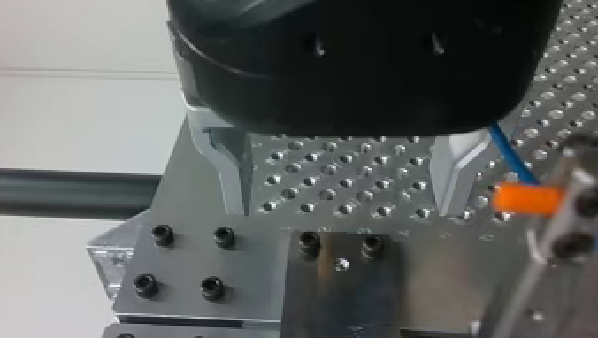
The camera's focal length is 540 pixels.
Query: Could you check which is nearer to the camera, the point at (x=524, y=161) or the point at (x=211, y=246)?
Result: The point at (x=211, y=246).
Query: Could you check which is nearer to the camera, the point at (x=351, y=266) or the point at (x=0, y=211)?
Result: The point at (x=351, y=266).
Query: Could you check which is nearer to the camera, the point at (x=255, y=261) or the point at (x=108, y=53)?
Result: The point at (x=255, y=261).
